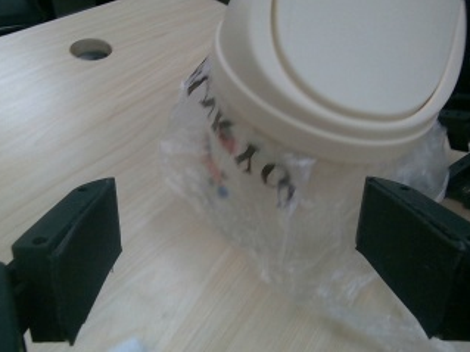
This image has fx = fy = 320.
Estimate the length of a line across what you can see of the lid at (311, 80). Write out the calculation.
Real size: about 12.4 cm
Opposite edges: (214, 80), (456, 80)
Apparent size = 456 - 214 = 242 px
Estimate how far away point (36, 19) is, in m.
0.857
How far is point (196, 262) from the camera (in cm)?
23.8
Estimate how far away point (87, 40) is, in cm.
40.7
